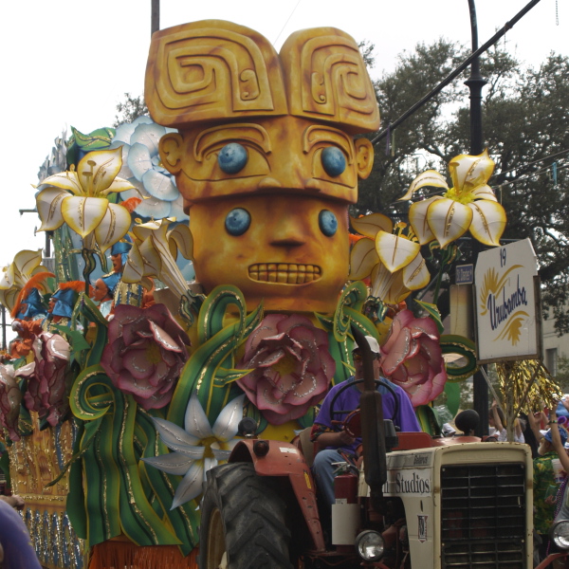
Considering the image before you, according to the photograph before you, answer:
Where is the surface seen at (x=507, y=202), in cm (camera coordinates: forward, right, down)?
(2553, 528, -194)

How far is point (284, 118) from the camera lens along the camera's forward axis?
982 cm

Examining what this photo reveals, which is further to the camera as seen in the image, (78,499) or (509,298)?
(78,499)

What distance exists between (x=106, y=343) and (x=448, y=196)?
3.41 metres

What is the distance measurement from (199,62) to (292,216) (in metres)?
1.67

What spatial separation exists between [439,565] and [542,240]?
876 inches

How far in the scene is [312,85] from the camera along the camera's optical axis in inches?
392

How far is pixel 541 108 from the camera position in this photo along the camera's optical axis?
27.0 meters

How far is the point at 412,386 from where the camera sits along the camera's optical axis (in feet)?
32.9

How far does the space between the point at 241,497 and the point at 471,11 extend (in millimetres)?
9147

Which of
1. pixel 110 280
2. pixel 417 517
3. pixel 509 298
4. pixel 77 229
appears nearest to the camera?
pixel 417 517

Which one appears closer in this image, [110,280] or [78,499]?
[78,499]

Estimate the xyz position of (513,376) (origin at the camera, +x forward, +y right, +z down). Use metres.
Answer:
(7.62, 1.61, 0.64)

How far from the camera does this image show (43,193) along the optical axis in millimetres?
9656

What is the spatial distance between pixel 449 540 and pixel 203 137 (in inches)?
223

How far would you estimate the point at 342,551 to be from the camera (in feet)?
19.0

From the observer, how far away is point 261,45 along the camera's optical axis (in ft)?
32.7

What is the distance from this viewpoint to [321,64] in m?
10.1

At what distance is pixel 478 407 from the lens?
12.4 m

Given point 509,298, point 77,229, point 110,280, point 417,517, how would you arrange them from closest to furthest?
point 417,517
point 509,298
point 77,229
point 110,280

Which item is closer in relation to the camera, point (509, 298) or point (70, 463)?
point (509, 298)

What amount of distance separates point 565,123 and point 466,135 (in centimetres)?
247

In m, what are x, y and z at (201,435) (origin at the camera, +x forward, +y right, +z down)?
(9.43, -0.72, 1.32)
